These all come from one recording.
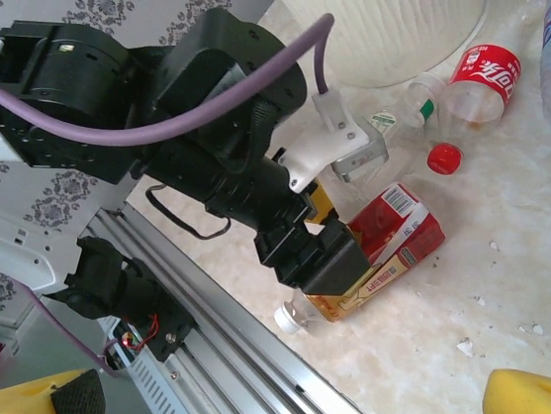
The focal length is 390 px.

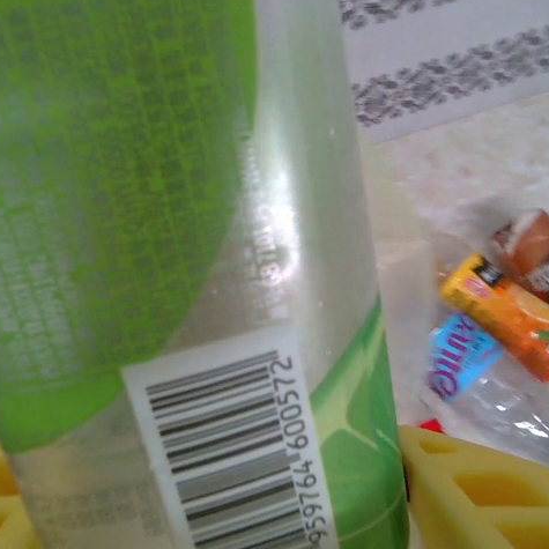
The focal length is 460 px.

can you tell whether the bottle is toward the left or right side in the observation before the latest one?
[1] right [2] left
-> 1
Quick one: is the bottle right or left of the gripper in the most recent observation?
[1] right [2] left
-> 2
